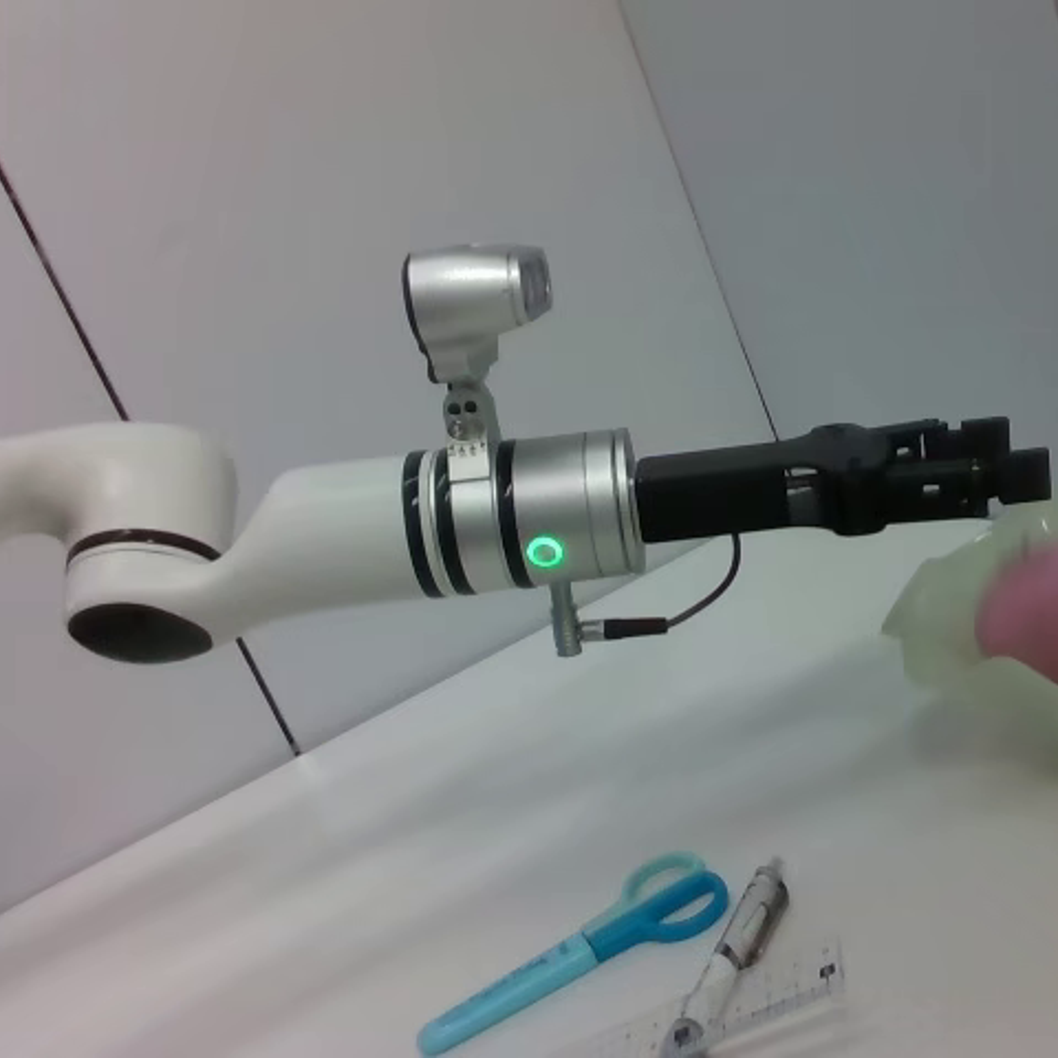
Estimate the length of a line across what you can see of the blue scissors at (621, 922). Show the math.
Real span ≈ 10.8 cm
Edges: (453, 1007), (717, 875)
Span in pixels = √((717 − 453)² + (1007 − 875)²) = 295 px
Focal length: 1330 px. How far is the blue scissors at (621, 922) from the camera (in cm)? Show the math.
Depth = focal length × real span / span in pixels = 1330 × 10.8 / 295 = 48.7 cm
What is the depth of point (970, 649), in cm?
54.7
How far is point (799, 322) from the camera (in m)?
0.91
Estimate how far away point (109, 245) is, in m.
0.80
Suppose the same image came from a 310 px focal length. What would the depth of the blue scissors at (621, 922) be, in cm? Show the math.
Depth = focal length × real span / span in pixels = 310 × 10.8 / 295 = 11.3 cm
